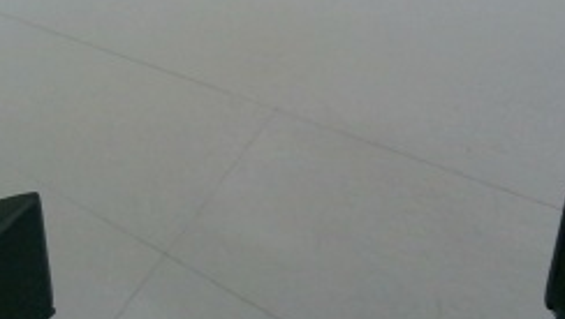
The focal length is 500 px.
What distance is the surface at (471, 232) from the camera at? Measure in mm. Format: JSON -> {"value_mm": 205}
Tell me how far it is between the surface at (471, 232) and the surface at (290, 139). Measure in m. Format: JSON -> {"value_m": 0.091}
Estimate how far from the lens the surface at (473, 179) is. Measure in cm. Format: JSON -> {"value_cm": 22.0}
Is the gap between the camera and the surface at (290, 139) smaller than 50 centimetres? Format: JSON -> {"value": true}
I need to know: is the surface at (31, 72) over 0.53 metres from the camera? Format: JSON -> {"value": false}
